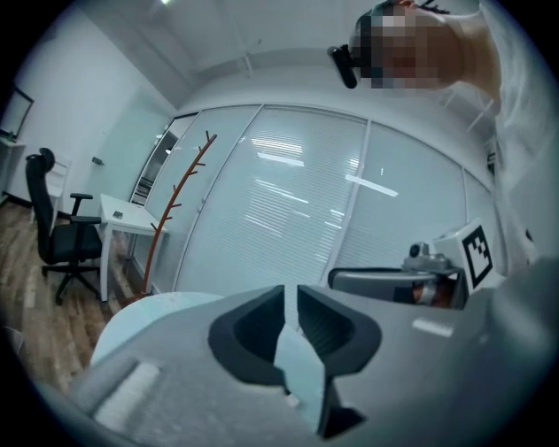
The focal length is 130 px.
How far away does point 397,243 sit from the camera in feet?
2.263

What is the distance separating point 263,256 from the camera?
0.867m

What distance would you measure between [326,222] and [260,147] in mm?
817

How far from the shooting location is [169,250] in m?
1.058

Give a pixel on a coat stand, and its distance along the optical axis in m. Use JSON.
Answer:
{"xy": [171, 206], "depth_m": 0.856}

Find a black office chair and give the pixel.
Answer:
(59, 229)

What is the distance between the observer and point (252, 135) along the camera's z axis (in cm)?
108.2

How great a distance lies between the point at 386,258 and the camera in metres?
0.693

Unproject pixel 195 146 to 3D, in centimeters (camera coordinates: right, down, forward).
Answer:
(-95.8, -87.1, 124.6)

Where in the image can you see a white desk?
(126, 218)

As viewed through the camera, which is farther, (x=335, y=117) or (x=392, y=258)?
(x=335, y=117)

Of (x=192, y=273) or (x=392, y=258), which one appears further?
(x=192, y=273)

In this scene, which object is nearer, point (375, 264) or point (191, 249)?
point (375, 264)

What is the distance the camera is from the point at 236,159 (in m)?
1.064

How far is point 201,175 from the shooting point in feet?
3.685

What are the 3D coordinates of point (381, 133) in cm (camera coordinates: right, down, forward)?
(85.2, -75.7, 82.0)

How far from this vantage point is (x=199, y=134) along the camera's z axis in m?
1.278

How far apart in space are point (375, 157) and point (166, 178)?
6.876ft

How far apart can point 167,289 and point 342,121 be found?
2.204 m

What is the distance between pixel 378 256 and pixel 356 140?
0.884m
